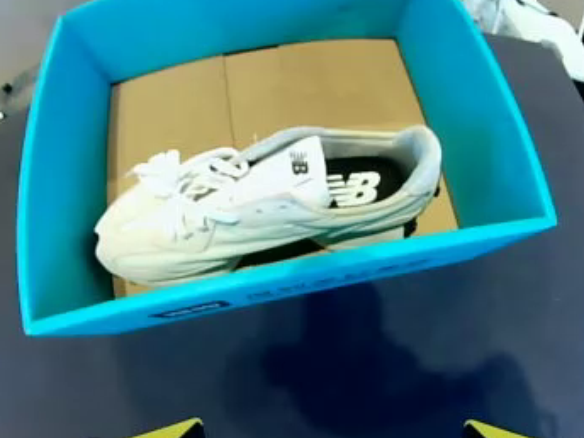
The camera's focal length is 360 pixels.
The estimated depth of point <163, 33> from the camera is 13 in.
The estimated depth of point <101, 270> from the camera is 12 in.
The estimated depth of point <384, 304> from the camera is 13 in.
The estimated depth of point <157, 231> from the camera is 10 in.
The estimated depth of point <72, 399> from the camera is 11 in.
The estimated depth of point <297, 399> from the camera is 12 in.
